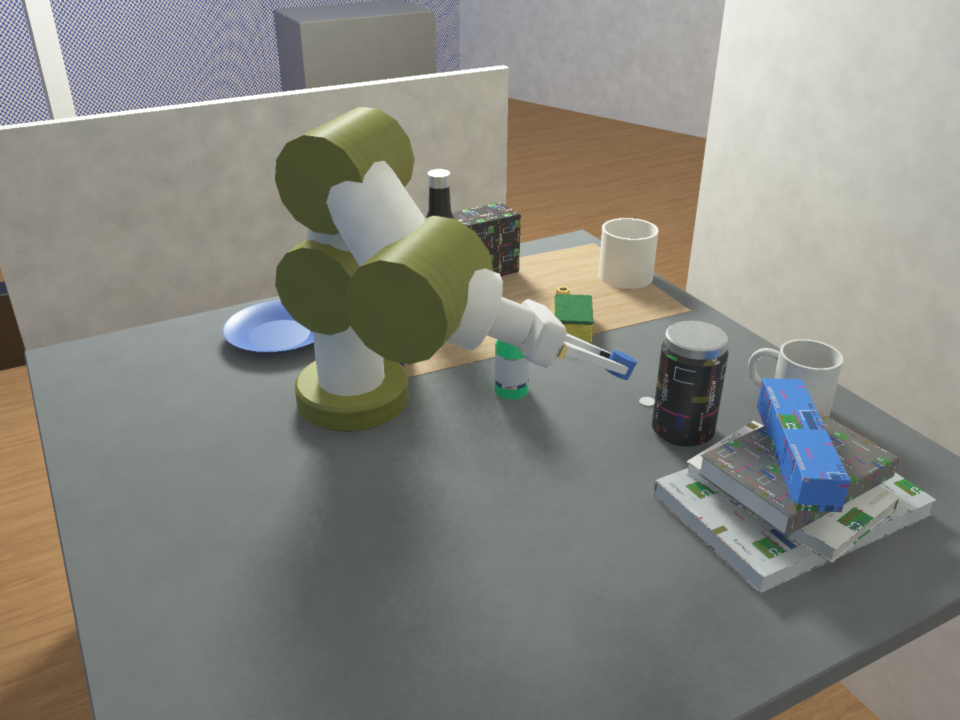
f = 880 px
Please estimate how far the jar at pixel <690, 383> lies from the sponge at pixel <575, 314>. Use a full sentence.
As the crow flies, the jar at pixel <690, 383> to the sponge at pixel <575, 314> is 0.30 metres.
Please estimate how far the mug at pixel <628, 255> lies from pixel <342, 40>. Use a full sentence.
As the crow flies, the mug at pixel <628, 255> to pixel <342, 40> is 2.08 metres.
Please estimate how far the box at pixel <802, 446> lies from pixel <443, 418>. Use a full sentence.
As the crow flies, the box at pixel <802, 446> to pixel <443, 418> is 0.43 metres.
